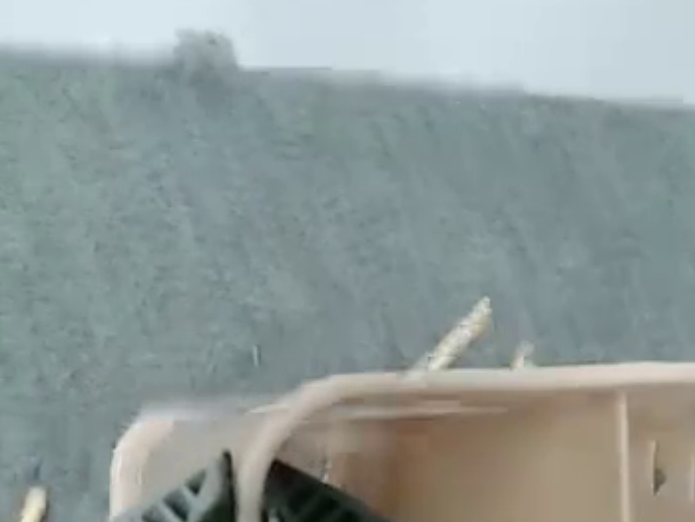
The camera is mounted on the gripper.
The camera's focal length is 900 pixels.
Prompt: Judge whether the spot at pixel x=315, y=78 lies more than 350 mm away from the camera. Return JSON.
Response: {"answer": true}

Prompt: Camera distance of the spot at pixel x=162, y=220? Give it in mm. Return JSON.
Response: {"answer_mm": 373}

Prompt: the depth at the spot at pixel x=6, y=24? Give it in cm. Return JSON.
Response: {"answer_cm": 43.6}

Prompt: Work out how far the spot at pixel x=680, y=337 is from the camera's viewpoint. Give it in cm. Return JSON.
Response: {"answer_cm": 38.8}

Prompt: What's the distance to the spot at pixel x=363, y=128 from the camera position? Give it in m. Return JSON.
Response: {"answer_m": 0.432}

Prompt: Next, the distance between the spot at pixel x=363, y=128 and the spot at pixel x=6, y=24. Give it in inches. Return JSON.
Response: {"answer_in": 6.9}

